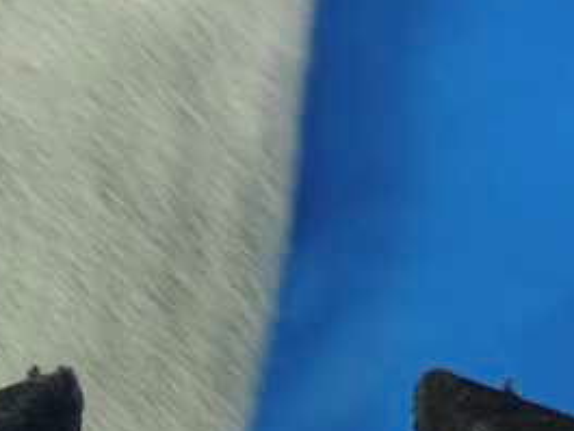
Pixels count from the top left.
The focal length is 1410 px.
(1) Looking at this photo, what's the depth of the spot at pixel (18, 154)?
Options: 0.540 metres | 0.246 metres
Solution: 0.246 metres
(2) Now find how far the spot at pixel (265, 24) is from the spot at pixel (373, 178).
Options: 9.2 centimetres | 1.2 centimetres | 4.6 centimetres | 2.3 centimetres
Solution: 4.6 centimetres
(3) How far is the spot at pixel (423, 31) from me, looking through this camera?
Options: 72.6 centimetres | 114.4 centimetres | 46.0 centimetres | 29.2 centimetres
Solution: 29.2 centimetres
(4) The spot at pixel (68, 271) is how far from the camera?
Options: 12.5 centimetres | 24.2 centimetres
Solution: 24.2 centimetres
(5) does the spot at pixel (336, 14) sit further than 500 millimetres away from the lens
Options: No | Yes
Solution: No
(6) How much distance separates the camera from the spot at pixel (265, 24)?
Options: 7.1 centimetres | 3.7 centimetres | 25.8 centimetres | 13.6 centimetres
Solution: 25.8 centimetres
